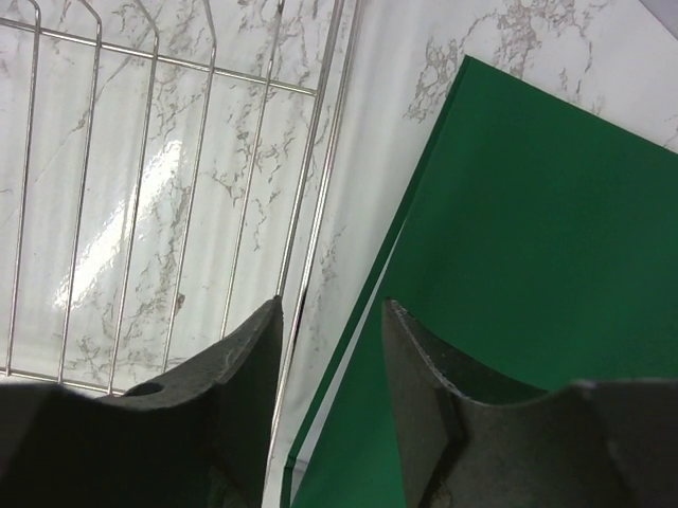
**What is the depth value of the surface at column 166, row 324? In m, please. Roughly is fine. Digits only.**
0.26

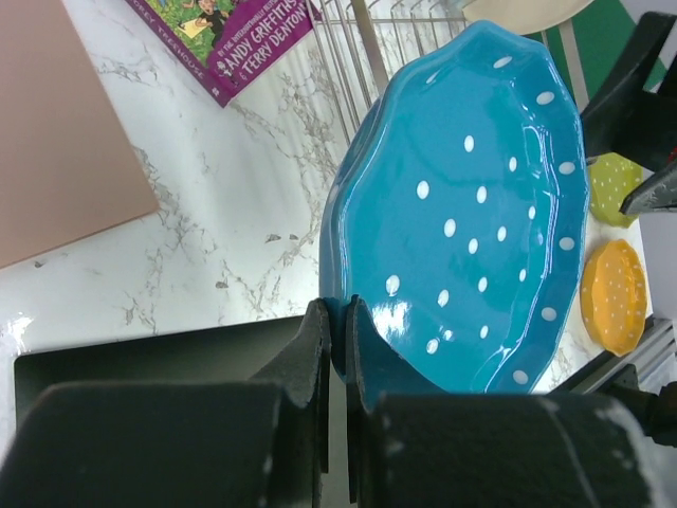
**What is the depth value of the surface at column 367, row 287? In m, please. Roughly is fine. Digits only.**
0.17

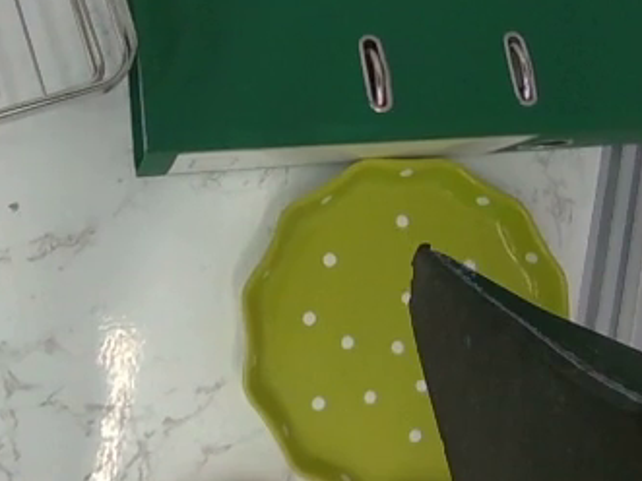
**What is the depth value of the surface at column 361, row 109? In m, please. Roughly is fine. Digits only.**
0.38

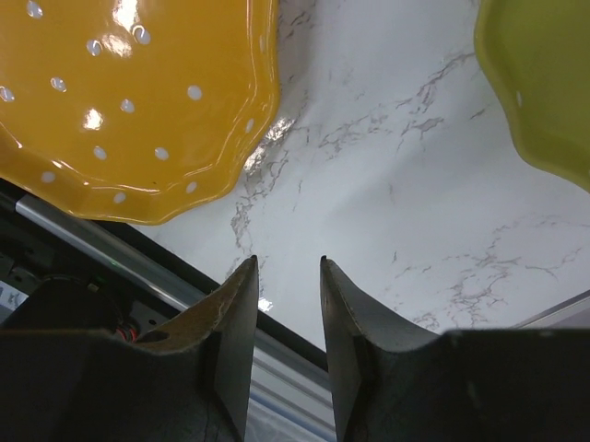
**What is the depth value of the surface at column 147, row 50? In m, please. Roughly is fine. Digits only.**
0.17

